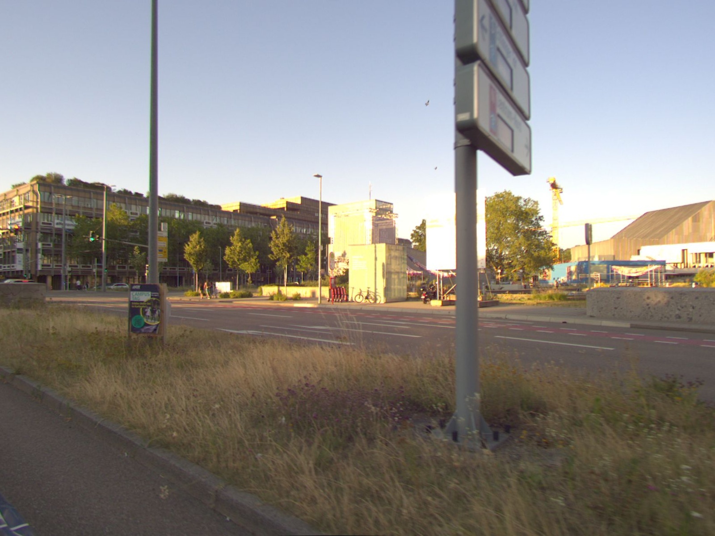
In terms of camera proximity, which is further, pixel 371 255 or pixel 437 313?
pixel 371 255

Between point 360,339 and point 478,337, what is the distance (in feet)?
12.1

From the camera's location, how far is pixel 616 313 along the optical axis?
68.0 feet

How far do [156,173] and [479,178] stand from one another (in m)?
6.14

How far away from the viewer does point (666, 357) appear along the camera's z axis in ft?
30.4

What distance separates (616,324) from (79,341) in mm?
17965

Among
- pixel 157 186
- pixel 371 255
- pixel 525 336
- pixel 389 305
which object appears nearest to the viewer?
pixel 157 186

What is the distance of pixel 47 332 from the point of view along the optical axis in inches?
372

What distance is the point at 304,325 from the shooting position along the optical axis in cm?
1529

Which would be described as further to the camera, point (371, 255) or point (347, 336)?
point (371, 255)

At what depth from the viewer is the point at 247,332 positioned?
11.9 metres

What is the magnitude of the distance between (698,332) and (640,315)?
4684 millimetres

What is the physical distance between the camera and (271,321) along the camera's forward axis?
17.0 metres

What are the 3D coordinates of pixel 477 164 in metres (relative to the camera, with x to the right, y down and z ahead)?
(1.01, -0.85, 3.82)

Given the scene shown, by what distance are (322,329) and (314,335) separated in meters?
2.13

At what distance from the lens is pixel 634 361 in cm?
860

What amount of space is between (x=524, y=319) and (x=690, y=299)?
21.1ft

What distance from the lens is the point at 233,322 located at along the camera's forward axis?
15.8 metres

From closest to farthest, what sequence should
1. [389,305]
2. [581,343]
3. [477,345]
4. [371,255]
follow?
[477,345] < [581,343] < [389,305] < [371,255]

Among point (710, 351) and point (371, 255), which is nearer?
point (710, 351)

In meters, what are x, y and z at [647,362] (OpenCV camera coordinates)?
(5.35, 1.70, 8.51)

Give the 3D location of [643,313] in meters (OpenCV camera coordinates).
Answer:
(12.45, 1.93, 20.07)

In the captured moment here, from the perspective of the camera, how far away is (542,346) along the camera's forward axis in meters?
10.6
